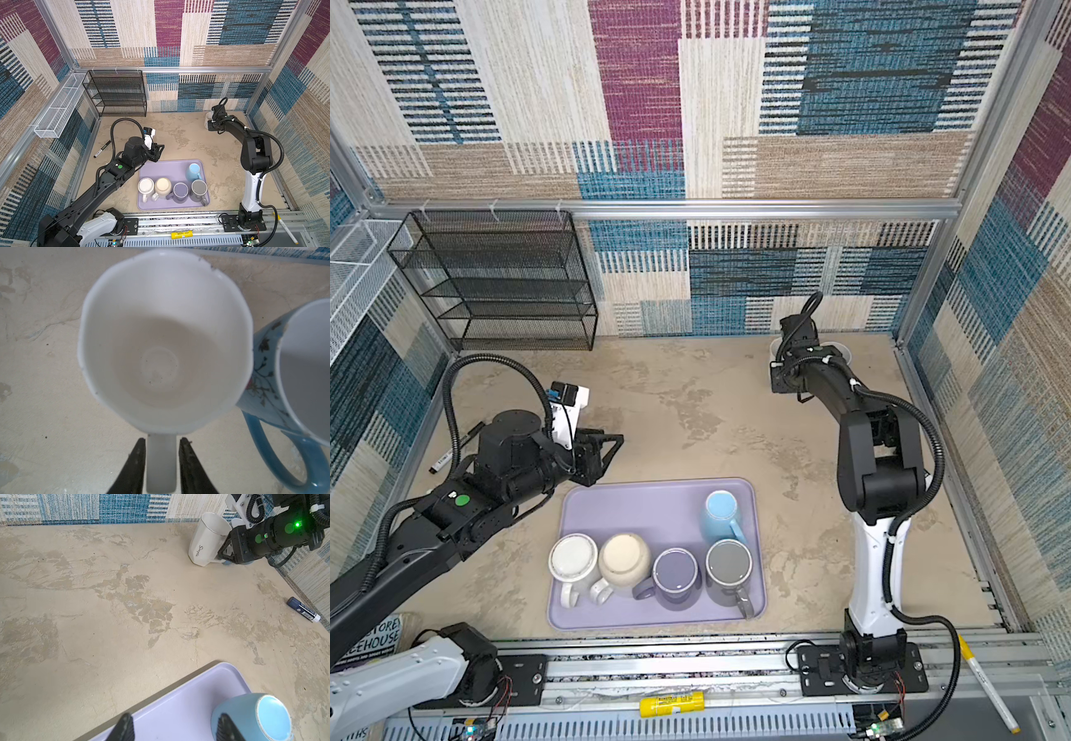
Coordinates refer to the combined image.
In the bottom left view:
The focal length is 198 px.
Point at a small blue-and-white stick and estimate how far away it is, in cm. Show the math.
Position in the image: (303, 608)
Endpoints: (288, 599), (318, 621)
Span in pixels = sqrt((318 - 288)^2 + (621 - 599)^2) = 37 px
Real span: about 10.4 cm
Distance from the camera = focal length * real span / span in pixels = 198 * 10.4 / 37 = 55.7 cm
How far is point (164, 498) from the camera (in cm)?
58.6
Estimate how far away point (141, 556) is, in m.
0.495
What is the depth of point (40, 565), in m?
0.388
